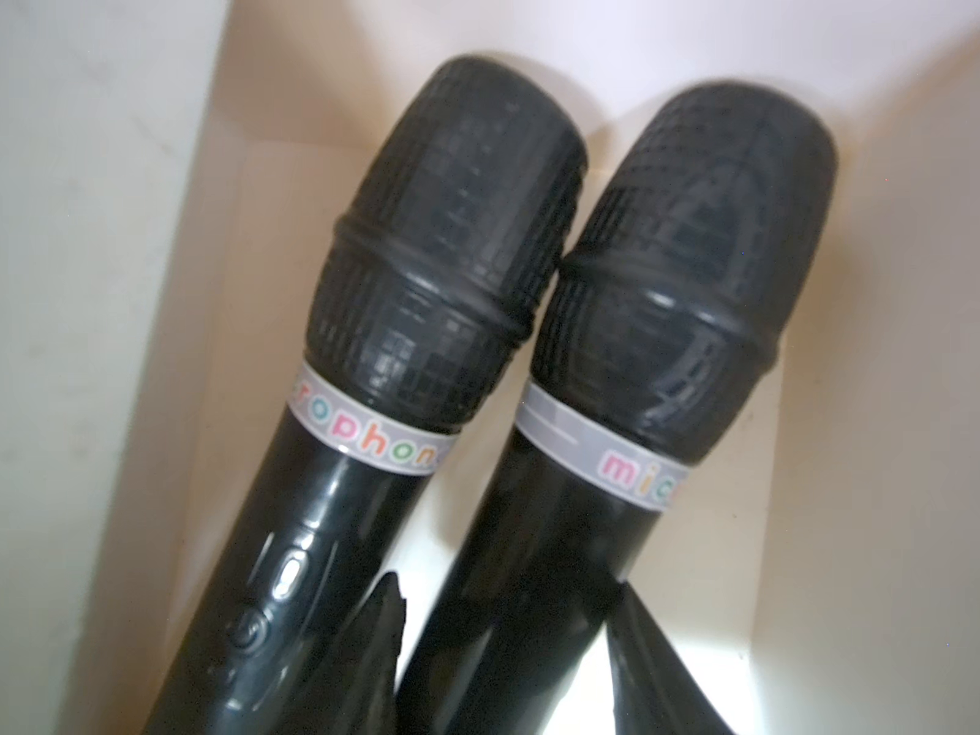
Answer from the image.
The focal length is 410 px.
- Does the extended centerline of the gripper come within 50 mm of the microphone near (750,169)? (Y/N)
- N
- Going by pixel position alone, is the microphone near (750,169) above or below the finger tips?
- above
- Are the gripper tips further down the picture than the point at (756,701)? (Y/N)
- N
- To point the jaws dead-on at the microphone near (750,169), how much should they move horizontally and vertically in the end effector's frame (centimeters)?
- 4.6 cm to the right, 8.4 cm up
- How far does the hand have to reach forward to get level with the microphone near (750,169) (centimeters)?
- 2.3 cm
